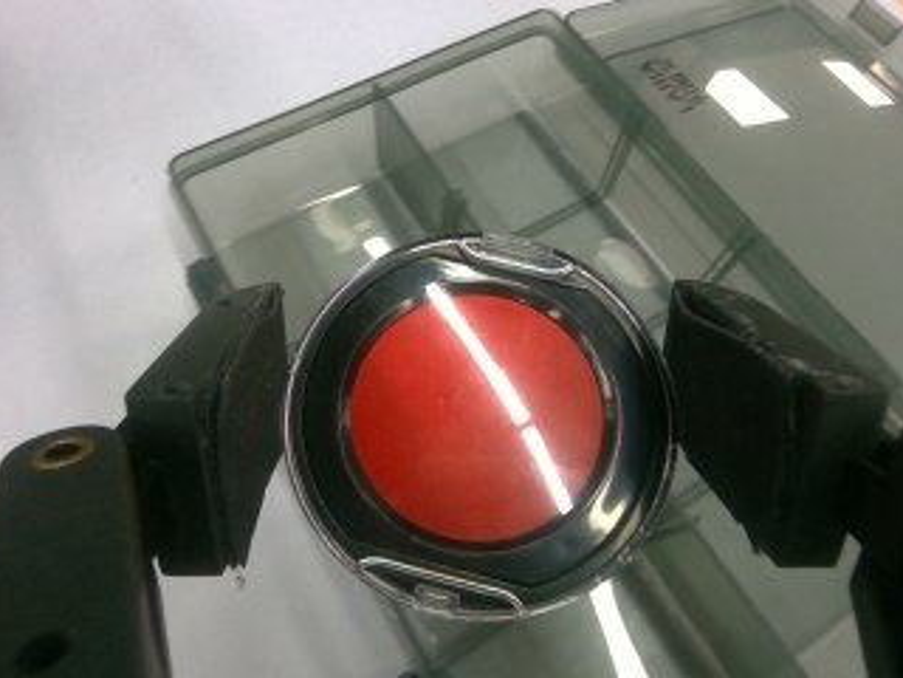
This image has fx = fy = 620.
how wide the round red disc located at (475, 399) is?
About 3.5 cm.
